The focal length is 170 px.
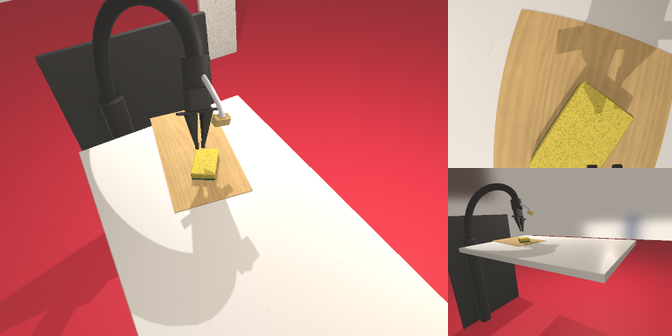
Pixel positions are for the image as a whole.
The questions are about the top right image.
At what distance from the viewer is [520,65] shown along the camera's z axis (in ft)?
0.58

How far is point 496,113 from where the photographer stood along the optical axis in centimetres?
17.3

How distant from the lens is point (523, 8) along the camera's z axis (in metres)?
0.18

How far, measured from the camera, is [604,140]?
0.15 metres

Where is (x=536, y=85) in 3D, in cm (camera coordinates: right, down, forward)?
(-2.6, 0.1, 17.7)

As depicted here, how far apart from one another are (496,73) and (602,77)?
11.7 centimetres

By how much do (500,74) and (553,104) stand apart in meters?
0.07

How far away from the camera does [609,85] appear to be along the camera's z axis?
18.2 centimetres

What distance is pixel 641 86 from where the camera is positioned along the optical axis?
0.18 meters

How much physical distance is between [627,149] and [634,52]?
0.12 metres

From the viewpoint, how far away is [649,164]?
18.2 centimetres

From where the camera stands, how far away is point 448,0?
0.17 m

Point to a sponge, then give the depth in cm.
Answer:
(581, 136), 15.3 cm

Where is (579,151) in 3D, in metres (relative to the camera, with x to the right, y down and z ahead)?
(0.018, 0.065, 0.152)
